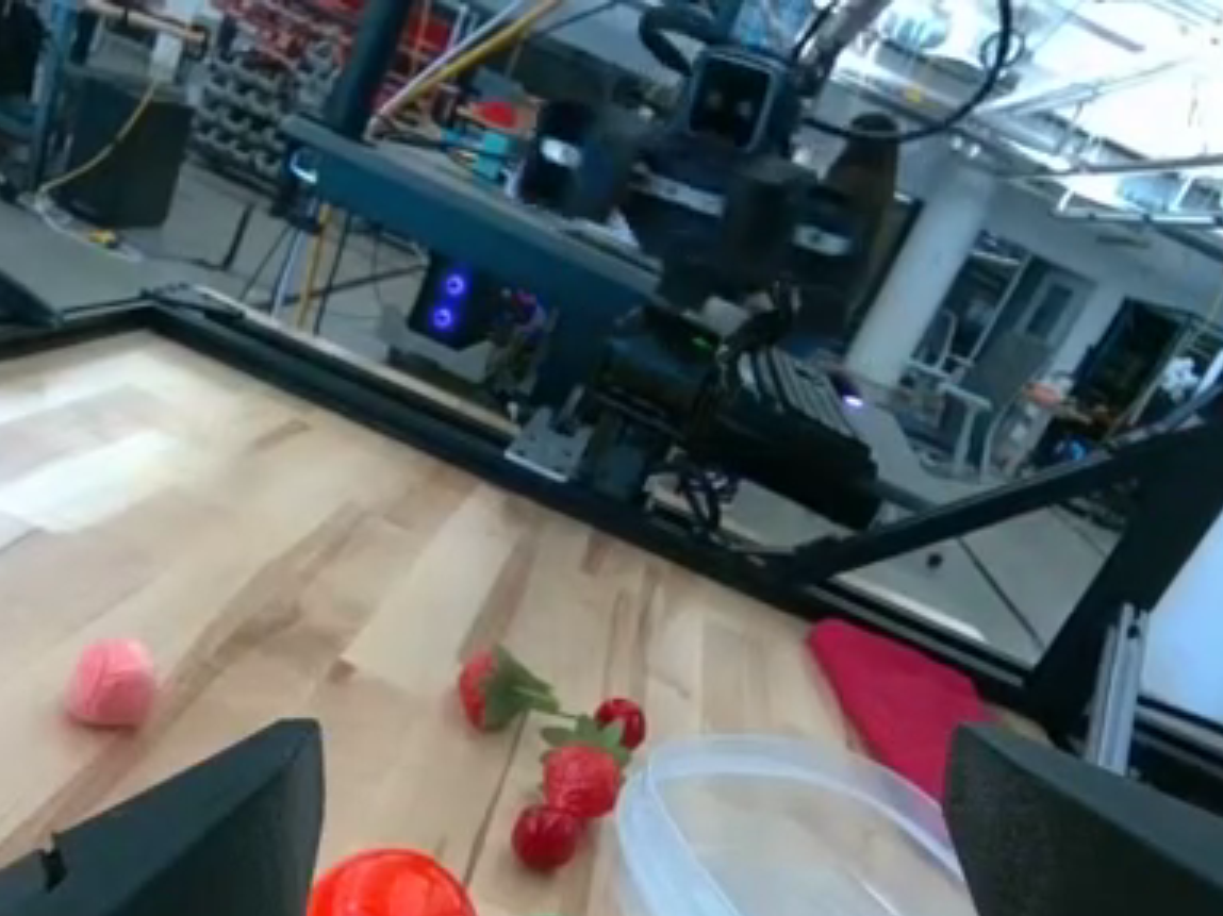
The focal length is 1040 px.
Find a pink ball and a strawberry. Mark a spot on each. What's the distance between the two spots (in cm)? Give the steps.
Pink ball: at (113, 684), depth ≈ 38.5 cm
Strawberry: at (547, 828), depth ≈ 41.4 cm
Offset across the image ≈ 17.3 cm
Depth offset = 41.4 - 38.5 = 2.9 cm
Total distance = sqrt(offset across the image^2 + depth offset^2) = sqrt(17.3^2 + 2.9^2) = 17.5 cm
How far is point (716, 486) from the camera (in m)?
0.913
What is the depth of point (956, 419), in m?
4.640
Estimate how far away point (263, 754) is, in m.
0.095
